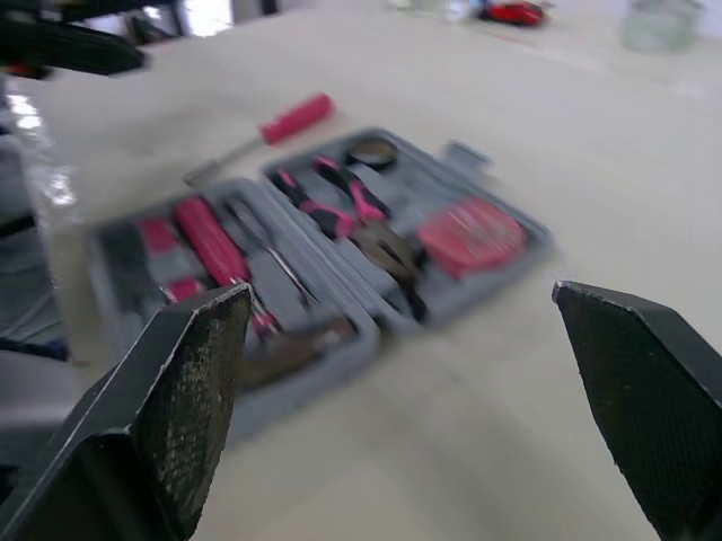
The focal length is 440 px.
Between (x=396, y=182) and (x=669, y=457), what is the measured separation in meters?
0.284

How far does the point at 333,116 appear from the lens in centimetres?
44.7

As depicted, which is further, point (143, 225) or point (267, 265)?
point (143, 225)

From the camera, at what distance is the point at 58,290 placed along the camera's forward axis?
29.1cm

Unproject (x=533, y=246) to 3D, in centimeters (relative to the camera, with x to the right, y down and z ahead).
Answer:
(10.3, -1.7, 26.3)

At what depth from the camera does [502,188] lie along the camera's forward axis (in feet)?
1.092

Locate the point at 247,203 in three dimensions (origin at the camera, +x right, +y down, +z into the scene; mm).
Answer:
(-81, -51, 314)

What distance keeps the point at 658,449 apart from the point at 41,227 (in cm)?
42.1

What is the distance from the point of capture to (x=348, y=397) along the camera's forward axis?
0.217m

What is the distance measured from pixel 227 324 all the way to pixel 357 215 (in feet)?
0.700

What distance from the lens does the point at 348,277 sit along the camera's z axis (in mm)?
251

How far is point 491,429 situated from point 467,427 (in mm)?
10

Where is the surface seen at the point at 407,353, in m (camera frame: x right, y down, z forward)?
(0.024, 0.041, 0.231)

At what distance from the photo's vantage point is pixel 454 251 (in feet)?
0.853

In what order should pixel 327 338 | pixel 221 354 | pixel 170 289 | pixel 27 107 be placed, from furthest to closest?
pixel 27 107, pixel 170 289, pixel 327 338, pixel 221 354

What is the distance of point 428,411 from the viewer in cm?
20.8

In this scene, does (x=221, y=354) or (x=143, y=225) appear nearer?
(x=221, y=354)

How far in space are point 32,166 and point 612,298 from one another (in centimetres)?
52.4

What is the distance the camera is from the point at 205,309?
77 millimetres

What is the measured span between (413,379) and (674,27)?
0.541 m

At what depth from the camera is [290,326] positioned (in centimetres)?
23.5

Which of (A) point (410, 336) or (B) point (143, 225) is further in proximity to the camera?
(B) point (143, 225)

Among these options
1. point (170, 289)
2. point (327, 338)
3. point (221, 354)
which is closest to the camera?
point (221, 354)
